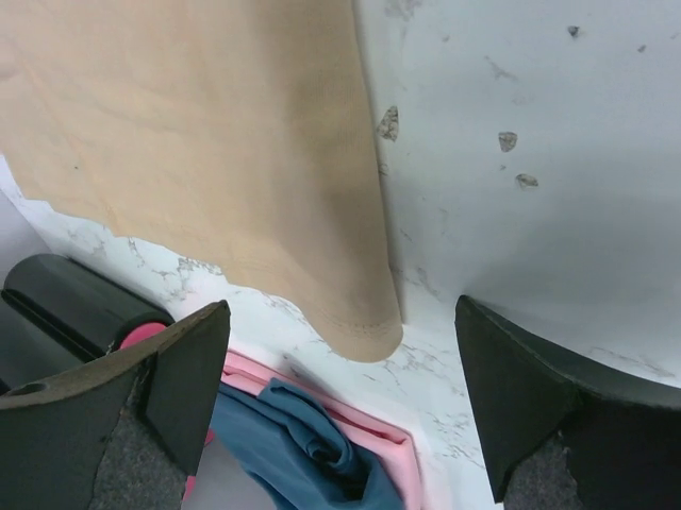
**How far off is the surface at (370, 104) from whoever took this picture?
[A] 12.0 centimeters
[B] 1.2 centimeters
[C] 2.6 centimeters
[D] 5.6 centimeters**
[A] 12.0 centimeters

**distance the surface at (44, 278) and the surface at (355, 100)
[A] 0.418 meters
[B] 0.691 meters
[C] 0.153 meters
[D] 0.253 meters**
[A] 0.418 meters

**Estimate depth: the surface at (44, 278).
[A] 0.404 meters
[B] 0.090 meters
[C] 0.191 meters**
[A] 0.404 meters

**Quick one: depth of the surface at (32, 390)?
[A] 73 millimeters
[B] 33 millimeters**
[A] 73 millimeters

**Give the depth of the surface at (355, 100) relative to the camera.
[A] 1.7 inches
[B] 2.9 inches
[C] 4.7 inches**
[C] 4.7 inches

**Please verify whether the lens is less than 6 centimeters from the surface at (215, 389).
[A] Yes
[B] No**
[B] No

